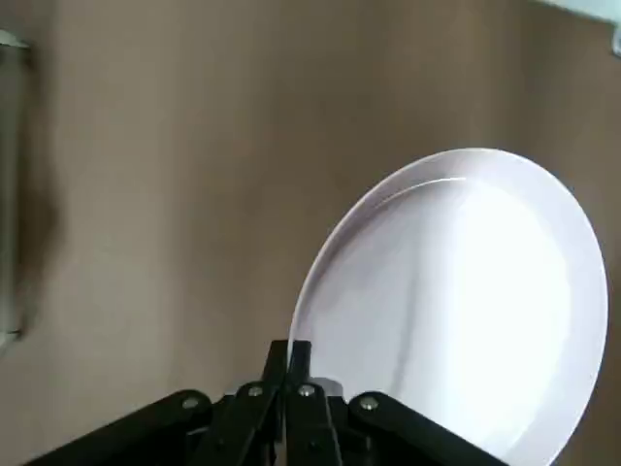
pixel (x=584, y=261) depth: 8.0in.
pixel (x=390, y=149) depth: 18.3in.
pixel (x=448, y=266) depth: 7.5in.
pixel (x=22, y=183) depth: 14.6in.
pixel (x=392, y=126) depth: 18.2in.
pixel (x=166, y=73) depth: 15.4in.
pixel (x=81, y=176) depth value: 15.1in.
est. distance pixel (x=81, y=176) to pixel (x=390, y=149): 13.7in.
